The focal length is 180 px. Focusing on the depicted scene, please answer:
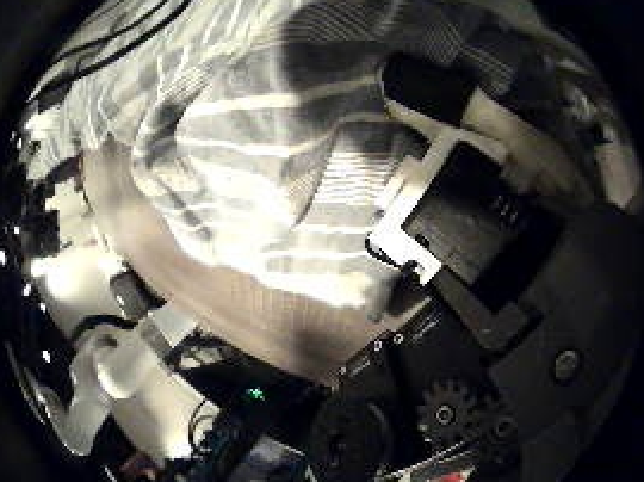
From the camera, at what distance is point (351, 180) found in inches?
3.25

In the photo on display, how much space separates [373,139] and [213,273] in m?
0.17

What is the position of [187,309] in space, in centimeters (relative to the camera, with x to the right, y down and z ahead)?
(-20.6, 10.2, 22.3)

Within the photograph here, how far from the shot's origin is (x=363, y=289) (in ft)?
0.34

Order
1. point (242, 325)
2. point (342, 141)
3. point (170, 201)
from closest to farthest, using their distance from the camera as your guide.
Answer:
point (342, 141)
point (170, 201)
point (242, 325)

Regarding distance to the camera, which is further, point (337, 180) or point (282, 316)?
point (282, 316)

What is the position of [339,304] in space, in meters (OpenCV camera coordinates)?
(0.012, 0.041, 0.113)

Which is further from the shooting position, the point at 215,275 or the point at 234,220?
the point at 215,275

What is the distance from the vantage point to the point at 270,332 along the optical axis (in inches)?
6.26

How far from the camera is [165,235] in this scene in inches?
6.39

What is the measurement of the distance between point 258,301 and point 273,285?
0.111 feet

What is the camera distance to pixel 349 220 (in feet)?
0.30

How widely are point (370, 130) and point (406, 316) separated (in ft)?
0.35

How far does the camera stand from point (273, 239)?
0.364 ft

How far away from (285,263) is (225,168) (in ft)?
0.23

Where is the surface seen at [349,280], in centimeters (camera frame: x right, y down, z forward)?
(1.6, 2.3, 10.4)

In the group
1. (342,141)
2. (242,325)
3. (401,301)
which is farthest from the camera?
(242,325)

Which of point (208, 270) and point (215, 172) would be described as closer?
point (215, 172)

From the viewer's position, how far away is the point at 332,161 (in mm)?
82

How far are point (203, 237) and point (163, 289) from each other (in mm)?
225

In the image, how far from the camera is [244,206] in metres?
0.11

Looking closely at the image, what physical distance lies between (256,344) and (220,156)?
0.636 feet

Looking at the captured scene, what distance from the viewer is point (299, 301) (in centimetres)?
12.7
